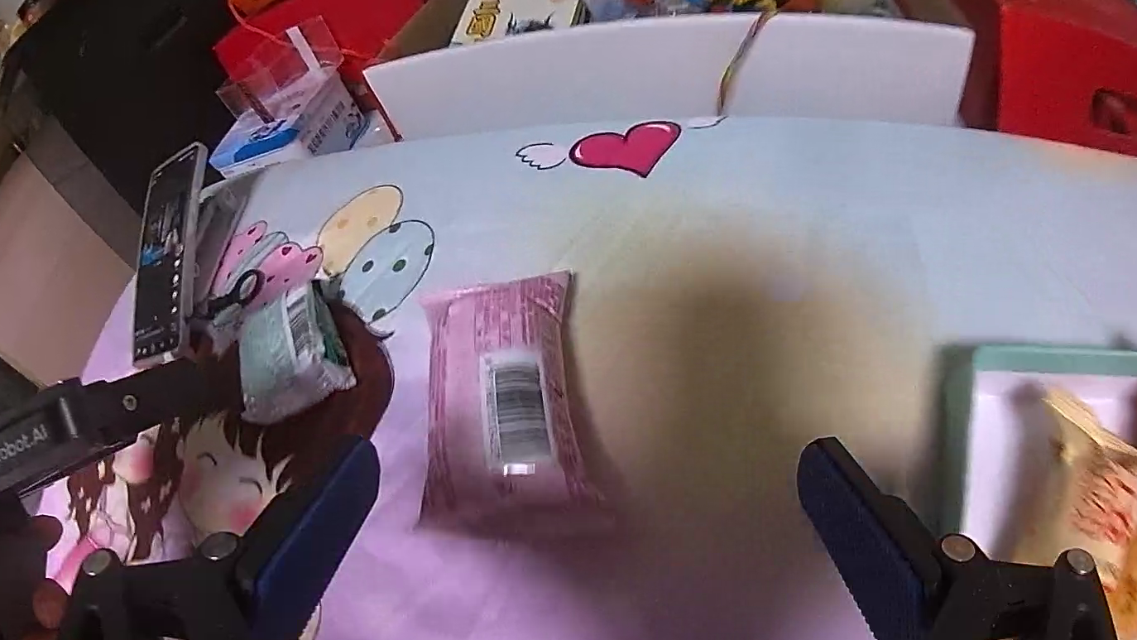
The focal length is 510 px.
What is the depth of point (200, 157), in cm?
29.2
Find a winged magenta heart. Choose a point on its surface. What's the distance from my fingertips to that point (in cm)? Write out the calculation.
Where the fingertips would meet: at (588, 429), depth ≈ 12.9 cm
Winged magenta heart: at (632, 151), depth ≈ 25.2 cm
Forward = object depth − fingertip depth = 25.2 − 12.9 = 12.3 cm
Right of the fingertips ≈ 2.4 cm
Down from the fingertips ≈ -10.6 cm
Total distance = √(forward² + right² + down²) = √(12.3² + 2.4² + (-10.6)²) = 16.4 cm
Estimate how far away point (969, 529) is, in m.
0.116
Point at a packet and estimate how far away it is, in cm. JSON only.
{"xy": [503, 450], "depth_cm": 14.4}
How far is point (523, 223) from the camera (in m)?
0.240
